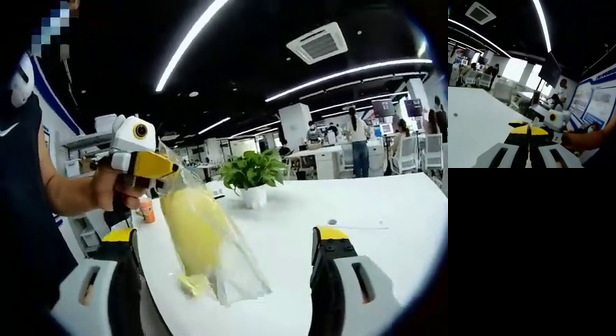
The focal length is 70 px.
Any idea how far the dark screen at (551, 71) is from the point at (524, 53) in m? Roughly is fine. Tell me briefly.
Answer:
4.0 metres or so.
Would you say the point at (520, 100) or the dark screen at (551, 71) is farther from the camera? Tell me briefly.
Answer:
That's the point at (520, 100).
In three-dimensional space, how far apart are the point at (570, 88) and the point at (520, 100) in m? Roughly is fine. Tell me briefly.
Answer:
Best guess: 3.3 metres.
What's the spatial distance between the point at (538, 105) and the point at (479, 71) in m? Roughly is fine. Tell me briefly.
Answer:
I get 3.3 metres.
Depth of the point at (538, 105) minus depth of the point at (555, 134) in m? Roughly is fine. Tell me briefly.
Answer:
1.0 metres farther.
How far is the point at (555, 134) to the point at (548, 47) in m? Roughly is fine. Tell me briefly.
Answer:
Somewhere around 2.6 metres.
